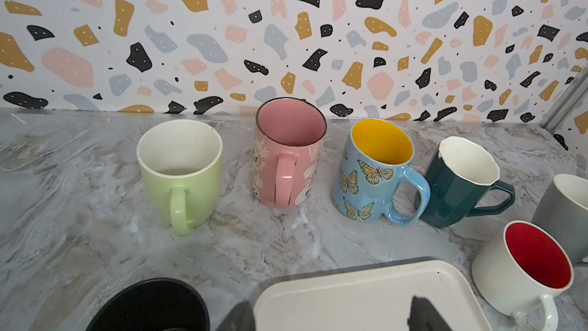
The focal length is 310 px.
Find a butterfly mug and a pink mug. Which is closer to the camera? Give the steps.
Butterfly mug: at (367, 184), depth ≈ 38.4 cm
Pink mug: at (286, 159), depth ≈ 33.5 cm
Depths: 33.5 < 38.4
Closer: pink mug
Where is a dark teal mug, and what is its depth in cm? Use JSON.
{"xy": [456, 193], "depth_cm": 39.6}
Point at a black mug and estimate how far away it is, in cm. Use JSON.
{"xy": [138, 330], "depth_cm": 26.2}
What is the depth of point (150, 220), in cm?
37.2
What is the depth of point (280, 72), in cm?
53.4
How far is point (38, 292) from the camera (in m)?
0.297
